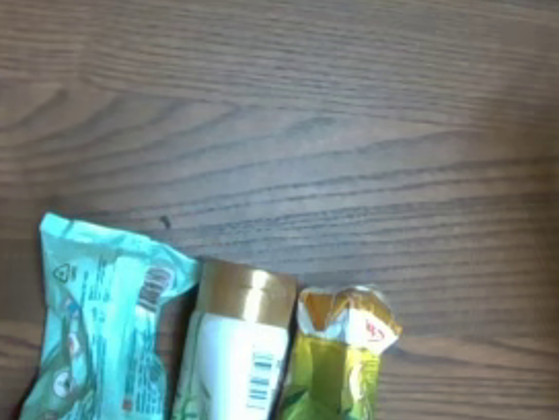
Tell me whether pixel (436, 223) is closer to the camera than pixel (144, 289).
[1] Yes
[2] No
Answer: 2
If I'm looking through this camera, how far away is pixel (352, 373)?
[1] 59 cm
[2] 32 cm
Answer: 2
How far from the camera would you say pixel (227, 386) is?
[1] 30 cm
[2] 65 cm
[3] 45 cm
Answer: 1
What's the distance between pixel (436, 223) and pixel (33, 408)?
[1] 69 cm
[2] 120 cm
[3] 23 cm
[4] 40 cm
Answer: 3
Pixel (52, 5) — depth?
[1] 35 cm
[2] 16 cm
Answer: 1
Of pixel (486, 398) and pixel (33, 408), is the latter farther from the camera?
[1] Yes
[2] No
Answer: 2
Now find how far pixel (352, 373) is from pixel (52, 5).
[1] 24 cm
[2] 16 cm
[3] 10 cm
[4] 7 cm
Answer: 1
